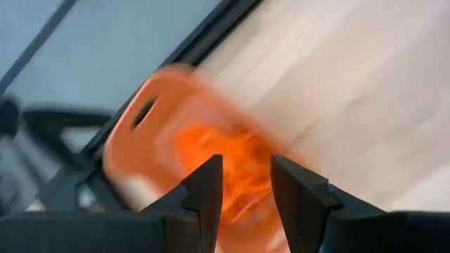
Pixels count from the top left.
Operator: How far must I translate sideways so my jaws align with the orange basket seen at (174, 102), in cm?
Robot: 6 centimetres to the left
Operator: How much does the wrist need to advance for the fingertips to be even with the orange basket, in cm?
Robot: 11 centimetres
